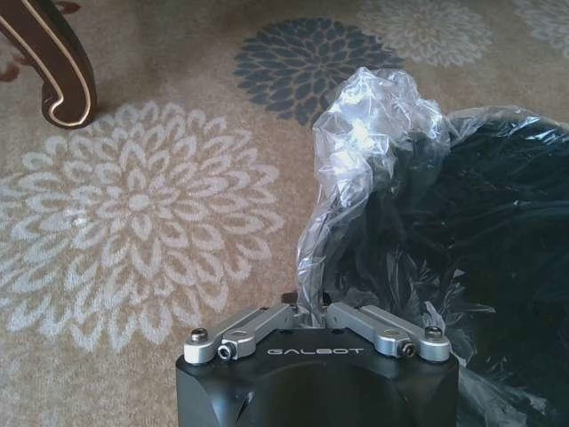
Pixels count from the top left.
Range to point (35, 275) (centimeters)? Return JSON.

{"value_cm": 47.8}

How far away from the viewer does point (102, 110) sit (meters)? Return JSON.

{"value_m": 0.642}

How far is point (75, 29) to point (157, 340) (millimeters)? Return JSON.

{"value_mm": 713}

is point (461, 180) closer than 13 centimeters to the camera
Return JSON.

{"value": false}

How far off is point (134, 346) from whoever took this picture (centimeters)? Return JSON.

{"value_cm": 44.2}

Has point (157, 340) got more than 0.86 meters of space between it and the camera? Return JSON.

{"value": false}

